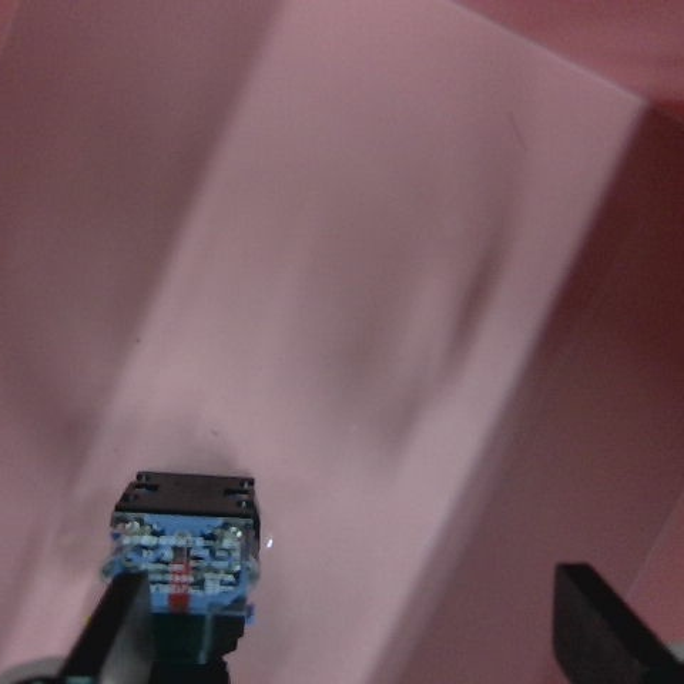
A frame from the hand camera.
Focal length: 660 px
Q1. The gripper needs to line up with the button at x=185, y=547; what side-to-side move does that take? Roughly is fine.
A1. 4 cm left

